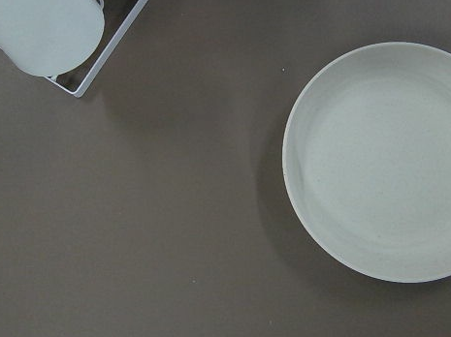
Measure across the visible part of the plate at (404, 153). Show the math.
Physical size ≈ 19.9 cm
Opposite edges: (403, 43), (403, 282)
Size in the image = 282 − 43 = 239 px
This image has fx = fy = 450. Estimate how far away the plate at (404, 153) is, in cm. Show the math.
Depth = focal length × physical size / size in the image = 450 × 19.9 / 239 = 37.5 cm
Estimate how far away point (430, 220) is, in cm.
38.3
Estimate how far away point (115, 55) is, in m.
0.413
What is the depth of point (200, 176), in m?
0.398
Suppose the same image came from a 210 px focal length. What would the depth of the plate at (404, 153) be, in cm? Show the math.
Depth = focal length × physical size / size in the image = 210 × 19.9 / 239 = 17.5 cm
